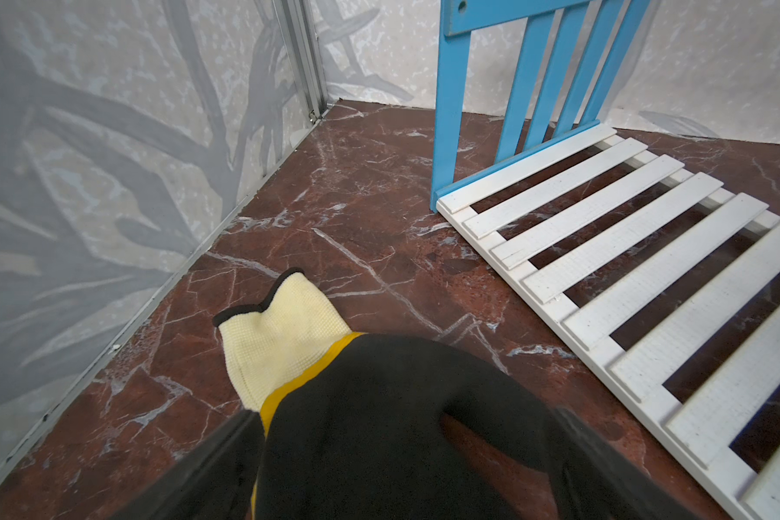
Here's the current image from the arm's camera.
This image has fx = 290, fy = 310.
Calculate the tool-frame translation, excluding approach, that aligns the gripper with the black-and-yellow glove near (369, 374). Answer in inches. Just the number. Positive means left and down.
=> [+0.7, +1.4]
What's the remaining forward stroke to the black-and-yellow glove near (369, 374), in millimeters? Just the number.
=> 52
